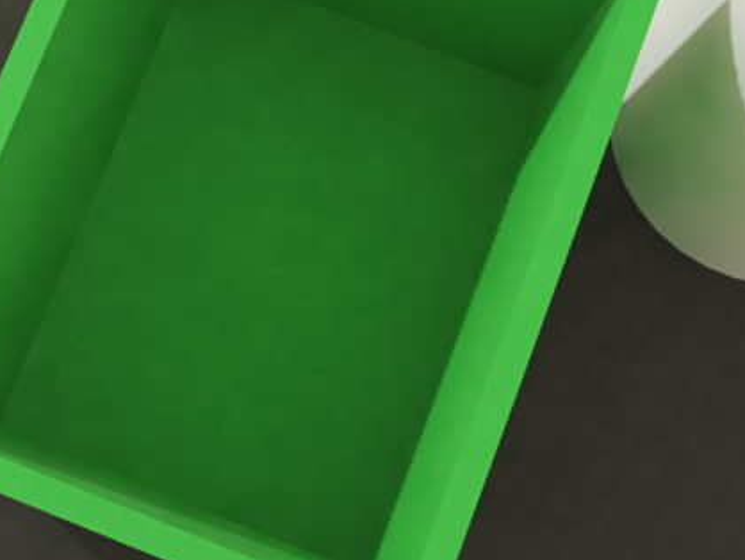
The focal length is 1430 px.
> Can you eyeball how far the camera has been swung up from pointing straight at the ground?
approximately 8°
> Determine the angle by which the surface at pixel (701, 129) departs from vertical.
approximately 0°
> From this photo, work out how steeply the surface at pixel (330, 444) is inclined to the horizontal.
approximately 0°
